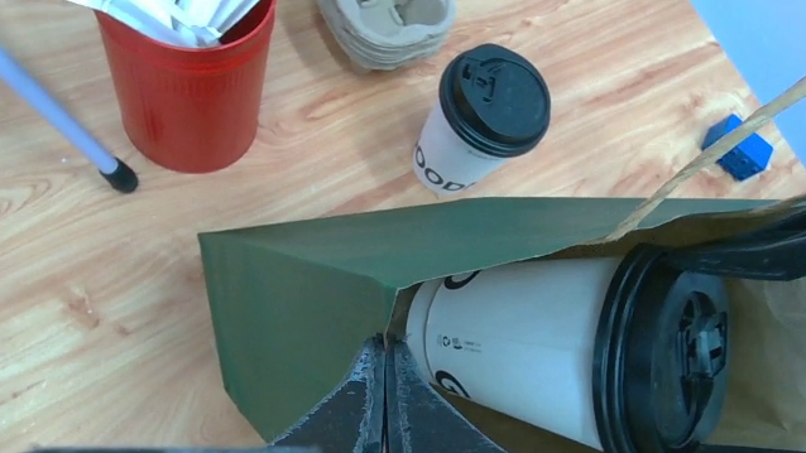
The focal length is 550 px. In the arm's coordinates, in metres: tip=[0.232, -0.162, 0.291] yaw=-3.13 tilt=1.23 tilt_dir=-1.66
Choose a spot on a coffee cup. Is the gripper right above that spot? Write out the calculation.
Coffee cup: at (487, 121)
Where the gripper would land: (281, 424)
Gap right in the picture: about 0.117 m
Gap up in the picture: about 0.205 m
Picture right, in the arm's axes = (cos(yaw), sin(yaw)) = (cos(-3.13), sin(-3.13)) = (-1.000, -0.012)
Picture up, in the arm's axes = (-sin(yaw), cos(yaw)) = (0.012, -1.000)
Move = gap right * picture right + gap up * picture up = 0.117 * (-1.000, -0.012) + 0.205 * (0.012, -1.000) = (-0.115, -0.206) m
New position = tip + move = (0.232, -0.162) + (-0.115, -0.206) = (0.117, -0.368) m
Distance to move = sqrt((-0.115)^2 + (-0.206)^2) = 0.236 m
Lined up (within 0.02 m)? 0.236 >= 0.02, so no
